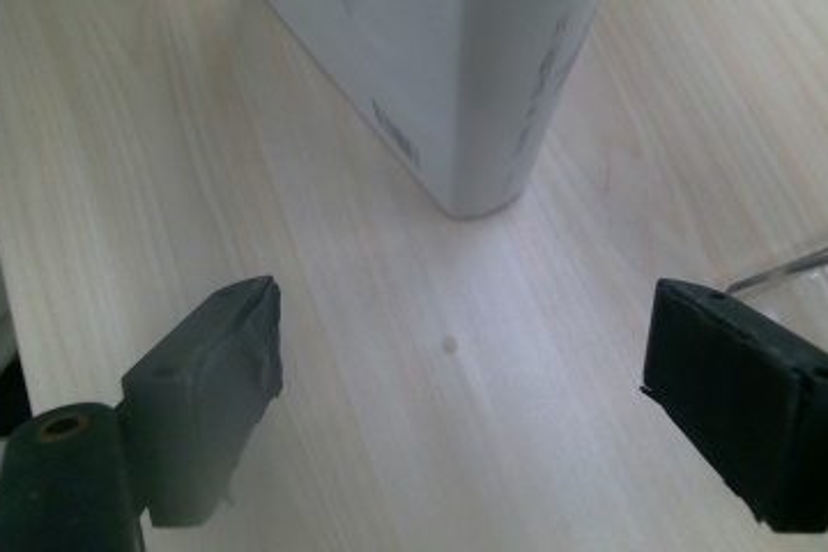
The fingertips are 3.3 inches off the table.
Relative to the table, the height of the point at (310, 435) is 0.0 inches.
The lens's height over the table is 7.6 inches.
